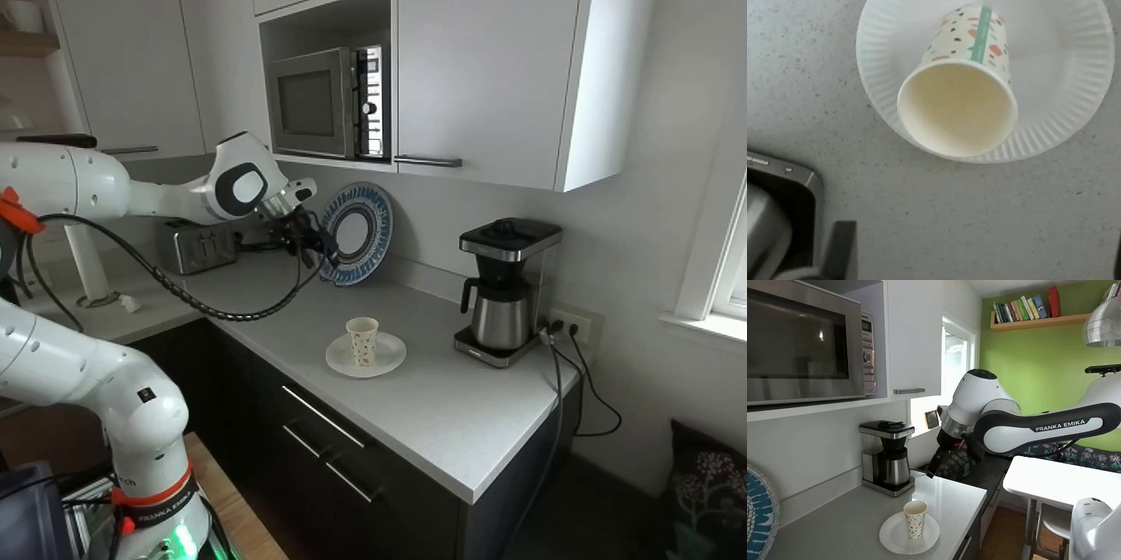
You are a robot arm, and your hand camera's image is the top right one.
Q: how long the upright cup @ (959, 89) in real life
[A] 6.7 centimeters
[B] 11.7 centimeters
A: [B] 11.7 centimeters
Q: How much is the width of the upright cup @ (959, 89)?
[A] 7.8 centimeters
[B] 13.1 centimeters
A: [A] 7.8 centimeters
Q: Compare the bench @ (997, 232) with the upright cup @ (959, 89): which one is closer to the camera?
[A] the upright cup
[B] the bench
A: [A] the upright cup
